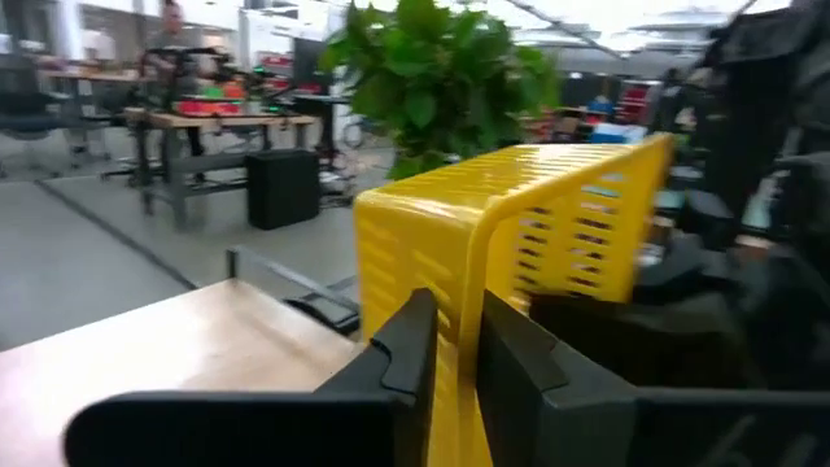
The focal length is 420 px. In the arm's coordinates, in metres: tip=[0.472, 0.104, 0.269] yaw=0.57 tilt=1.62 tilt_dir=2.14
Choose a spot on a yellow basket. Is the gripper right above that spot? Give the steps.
Yellow basket: at (520, 195)
Spot straight below the gripper: (456, 310)
Offset right in the picture: about 0.011 m
Offset up in the picture: about -0.006 m, ignoring height (the point only appears above the landing spot because of the viewpoint)
Picture right, in the arm's axes = (cos(yaw), sin(yaw)) = (cos(0.57), sin(0.57)) = (0.842, 0.540)
Picture up, in the arm's axes = (-sin(yaw), cos(yaw)) = (-0.540, 0.842)
Move = offset right * picture right + offset up * picture up = 0.011 * (0.842, 0.540) + (-0.006) * (-0.540, 0.842) = (0.013, 0.001) m
Goal = tip + move = (0.472, 0.104) + (0.013, 0.001) = (0.485, 0.105) m
Length of the move = sqrt(0.013^2 + 0.001^2) = 0.013 m
Lined up (within 0.02 m)? 0.013 < 0.02, so yes
